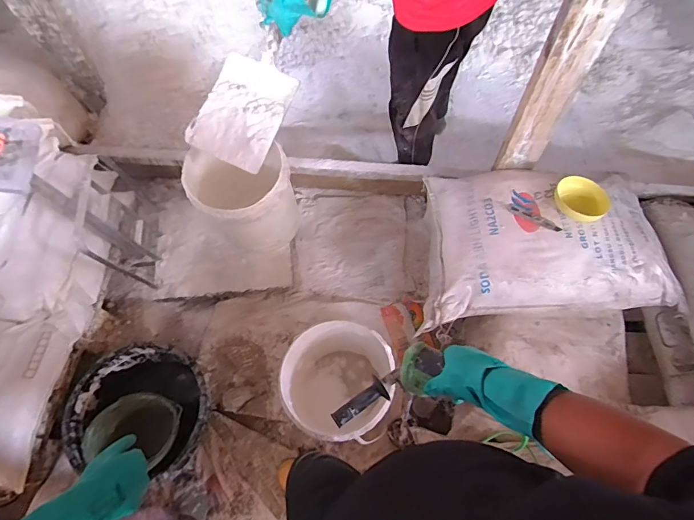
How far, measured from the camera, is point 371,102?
1999 millimetres

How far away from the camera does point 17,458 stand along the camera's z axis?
1279mm

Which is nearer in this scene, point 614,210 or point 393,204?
point 614,210

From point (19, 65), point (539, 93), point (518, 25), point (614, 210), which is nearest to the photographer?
point (539, 93)

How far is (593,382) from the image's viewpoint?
1.13 m

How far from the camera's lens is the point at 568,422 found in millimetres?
483

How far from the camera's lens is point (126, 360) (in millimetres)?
1459

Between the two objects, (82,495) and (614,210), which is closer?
(82,495)

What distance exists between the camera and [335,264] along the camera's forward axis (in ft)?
5.38

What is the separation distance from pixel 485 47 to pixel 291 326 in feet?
5.21

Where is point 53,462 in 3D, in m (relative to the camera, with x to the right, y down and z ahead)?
(-0.909, 0.633, 1.386)

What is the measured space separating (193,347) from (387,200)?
0.94 metres

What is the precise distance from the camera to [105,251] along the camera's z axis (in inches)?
60.64

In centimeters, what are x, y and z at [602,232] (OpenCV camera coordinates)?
(71.6, -7.7, 109.0)

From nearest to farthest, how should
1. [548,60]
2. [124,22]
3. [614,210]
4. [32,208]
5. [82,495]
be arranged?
[82,495]
[548,60]
[614,210]
[32,208]
[124,22]

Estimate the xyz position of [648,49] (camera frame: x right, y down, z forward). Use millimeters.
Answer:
(1463, -1025, 1871)

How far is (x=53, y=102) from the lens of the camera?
61.37 inches

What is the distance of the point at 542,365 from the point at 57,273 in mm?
1495

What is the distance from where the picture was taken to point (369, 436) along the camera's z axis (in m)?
1.41

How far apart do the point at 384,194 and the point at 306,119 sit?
56.0 centimetres

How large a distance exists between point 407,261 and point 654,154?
123.5 cm

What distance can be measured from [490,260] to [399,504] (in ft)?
2.66

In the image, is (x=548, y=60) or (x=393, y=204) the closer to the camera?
(x=548, y=60)
